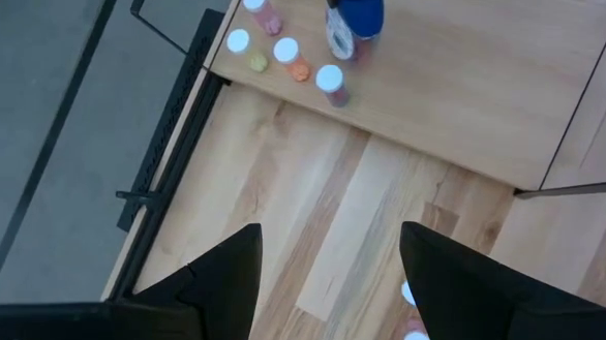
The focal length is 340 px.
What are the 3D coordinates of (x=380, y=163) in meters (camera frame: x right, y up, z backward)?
(0.094, 0.007, -0.412)

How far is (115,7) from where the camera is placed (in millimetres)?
1707

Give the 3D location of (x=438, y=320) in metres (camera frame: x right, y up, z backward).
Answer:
(0.034, -0.037, -0.082)

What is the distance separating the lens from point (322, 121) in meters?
0.439

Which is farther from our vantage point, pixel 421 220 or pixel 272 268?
pixel 272 268

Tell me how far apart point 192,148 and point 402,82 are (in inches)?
11.67

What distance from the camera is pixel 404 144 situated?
1.205 feet

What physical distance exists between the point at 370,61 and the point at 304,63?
2.99 inches

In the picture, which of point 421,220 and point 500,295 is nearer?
point 500,295

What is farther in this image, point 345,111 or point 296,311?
point 296,311

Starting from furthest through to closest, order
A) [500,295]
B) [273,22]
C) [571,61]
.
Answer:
[273,22], [571,61], [500,295]

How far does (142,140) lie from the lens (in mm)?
1561

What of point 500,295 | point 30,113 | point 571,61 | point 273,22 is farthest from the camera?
point 30,113

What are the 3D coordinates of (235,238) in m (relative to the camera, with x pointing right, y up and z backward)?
(-0.019, -0.019, -0.093)

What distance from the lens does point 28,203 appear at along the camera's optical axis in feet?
5.559

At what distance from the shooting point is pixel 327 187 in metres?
0.425

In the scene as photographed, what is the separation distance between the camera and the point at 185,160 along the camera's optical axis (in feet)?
1.570

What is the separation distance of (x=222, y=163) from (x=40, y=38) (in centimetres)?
201.7

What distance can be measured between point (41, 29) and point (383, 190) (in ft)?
7.316

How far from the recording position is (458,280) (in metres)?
0.073

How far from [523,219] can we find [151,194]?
0.461 m

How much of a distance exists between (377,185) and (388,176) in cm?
1.7

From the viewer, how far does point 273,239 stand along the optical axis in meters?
0.434
